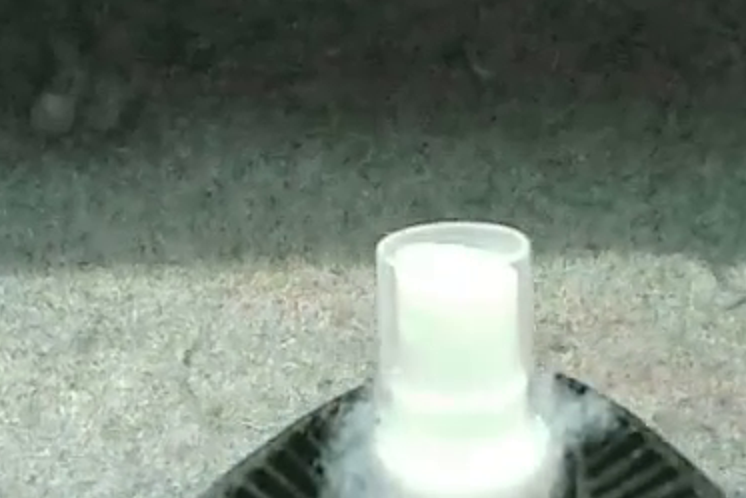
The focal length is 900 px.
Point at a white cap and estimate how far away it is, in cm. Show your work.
Location: (467, 461)
Endpoints: (377, 414), (535, 414)
Size in the image = 535 - 377 = 158 px
Real size ~ 1.9 cm
Depth = focal length * real size / size in the image = 900 * 1.9 / 158 = 10.8 cm
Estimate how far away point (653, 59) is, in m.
0.371
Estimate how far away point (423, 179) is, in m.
0.342
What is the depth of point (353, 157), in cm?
34.1
